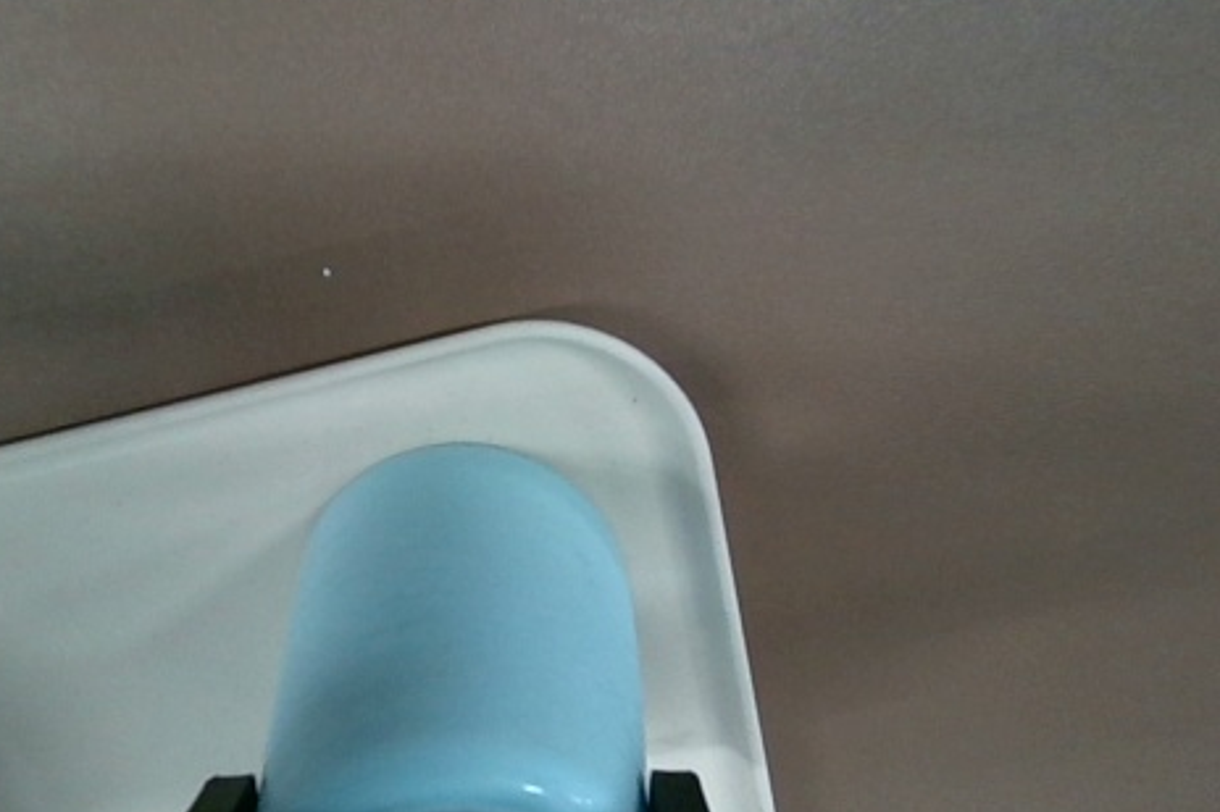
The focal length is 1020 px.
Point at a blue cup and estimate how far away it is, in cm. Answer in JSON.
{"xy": [448, 768], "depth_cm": 13.0}
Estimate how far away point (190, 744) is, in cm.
22.4
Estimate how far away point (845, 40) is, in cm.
18.6
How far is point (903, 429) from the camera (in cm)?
21.1
